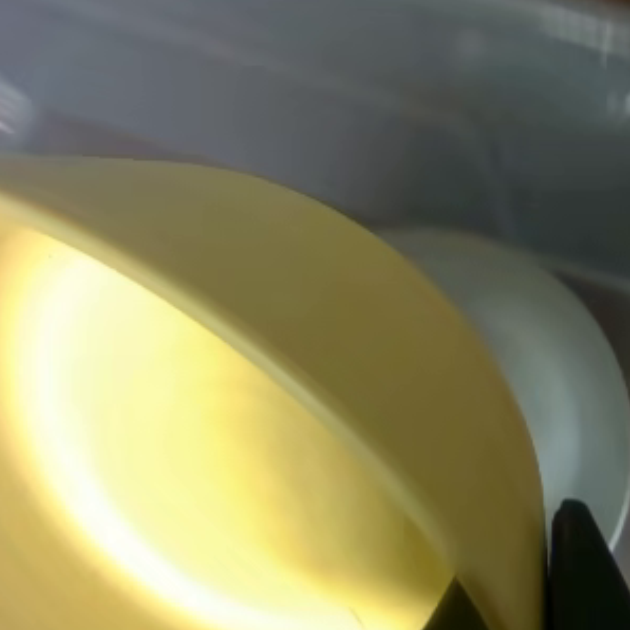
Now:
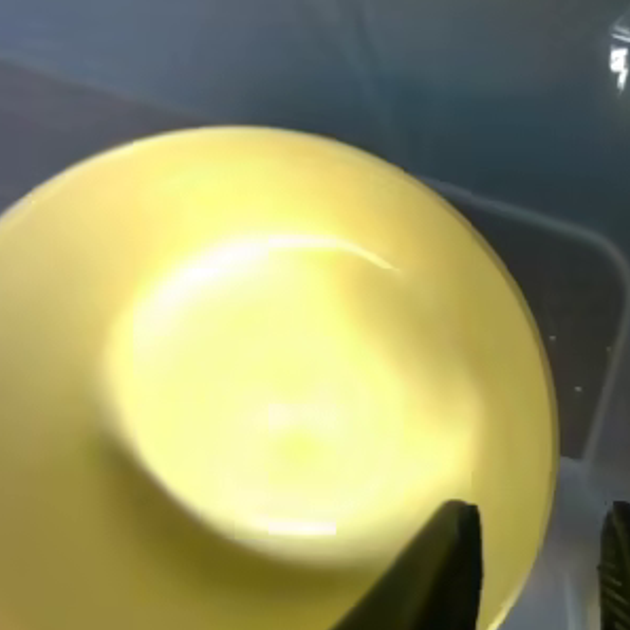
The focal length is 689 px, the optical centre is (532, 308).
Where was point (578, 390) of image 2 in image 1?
out of view
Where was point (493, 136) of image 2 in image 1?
[586, 217]
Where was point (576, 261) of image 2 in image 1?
out of view
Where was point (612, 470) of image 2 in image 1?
out of view
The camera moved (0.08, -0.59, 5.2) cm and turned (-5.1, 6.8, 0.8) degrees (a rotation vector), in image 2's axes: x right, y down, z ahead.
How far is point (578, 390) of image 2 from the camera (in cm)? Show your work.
Match in image 1: out of view, so can't triangulate
Depth by eye ≈ 21.1 cm
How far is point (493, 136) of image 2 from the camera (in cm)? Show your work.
Match in image 1: (586, 217)
Lens distortion: small
Corrected for the turn = (586, 217) rotated by (5.1, -6.8, -0.8) degrees = (503, 154)
Disparity in y = 154 - 136 = 18 px
Pixels from centre = 154 - 308 = -154 px
Depth = (focal length * move down - pixels from centre * move ahead) / disparity = (689 * (-0.59) - (-154) * 5.2) / 18 = (-406.51 - (-800.8)) / 18 = 394.29 / 18 = 21.9 cm
